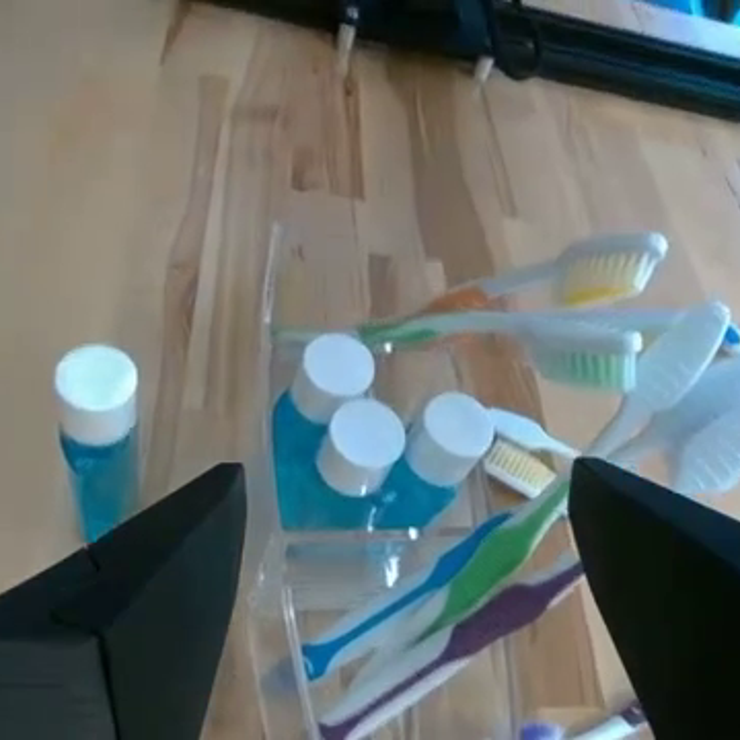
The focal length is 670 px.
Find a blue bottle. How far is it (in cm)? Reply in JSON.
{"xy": [336, 371], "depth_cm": 20.0}
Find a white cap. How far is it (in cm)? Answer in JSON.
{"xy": [93, 371], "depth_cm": 18.6}
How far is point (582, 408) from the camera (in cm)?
34.1
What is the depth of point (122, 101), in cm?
38.7
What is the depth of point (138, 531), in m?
0.078
